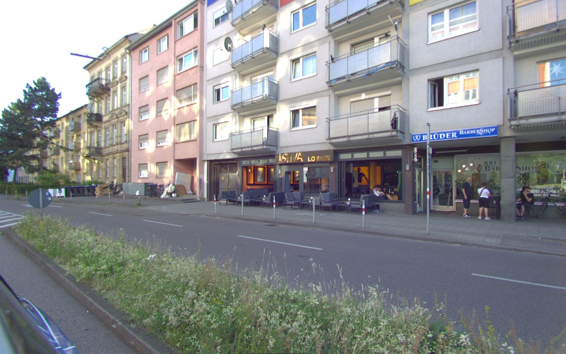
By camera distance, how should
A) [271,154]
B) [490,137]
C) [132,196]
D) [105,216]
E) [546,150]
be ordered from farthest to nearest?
[132,196] → [271,154] → [105,216] → [546,150] → [490,137]

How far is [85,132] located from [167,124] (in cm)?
2194

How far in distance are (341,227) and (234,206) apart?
34.5 feet

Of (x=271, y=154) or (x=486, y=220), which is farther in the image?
(x=271, y=154)

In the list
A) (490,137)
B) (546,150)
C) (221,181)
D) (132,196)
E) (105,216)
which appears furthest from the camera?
(132,196)

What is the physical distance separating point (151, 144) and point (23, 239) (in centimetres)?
2273

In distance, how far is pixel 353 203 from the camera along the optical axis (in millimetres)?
14935

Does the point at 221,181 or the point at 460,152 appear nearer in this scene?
the point at 460,152

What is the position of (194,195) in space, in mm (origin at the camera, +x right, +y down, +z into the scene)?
(-7498, 1713, 26259)

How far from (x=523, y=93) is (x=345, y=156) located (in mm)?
7551

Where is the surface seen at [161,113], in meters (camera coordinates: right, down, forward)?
(-11.16, -5.79, 27.92)

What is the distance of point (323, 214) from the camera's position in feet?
46.3

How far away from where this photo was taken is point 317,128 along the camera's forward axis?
16.1 meters

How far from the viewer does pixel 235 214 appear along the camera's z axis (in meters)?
14.8

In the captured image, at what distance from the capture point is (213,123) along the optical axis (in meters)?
22.1

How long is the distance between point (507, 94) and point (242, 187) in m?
15.0

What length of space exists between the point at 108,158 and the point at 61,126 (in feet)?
70.1

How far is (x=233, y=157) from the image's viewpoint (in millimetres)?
20591

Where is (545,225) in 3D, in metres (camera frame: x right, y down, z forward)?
(8.95, 1.63, 9.86)

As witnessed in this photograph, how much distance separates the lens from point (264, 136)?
766 inches

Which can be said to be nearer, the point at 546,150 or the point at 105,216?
the point at 546,150

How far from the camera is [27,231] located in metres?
7.80

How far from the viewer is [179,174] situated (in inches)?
1005
